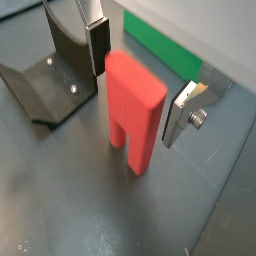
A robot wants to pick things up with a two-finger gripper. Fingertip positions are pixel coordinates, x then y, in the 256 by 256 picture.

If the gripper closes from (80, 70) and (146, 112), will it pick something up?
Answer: No

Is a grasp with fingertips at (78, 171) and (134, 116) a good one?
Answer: No

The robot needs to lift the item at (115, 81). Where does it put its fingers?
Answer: [[96, 84], [168, 132]]

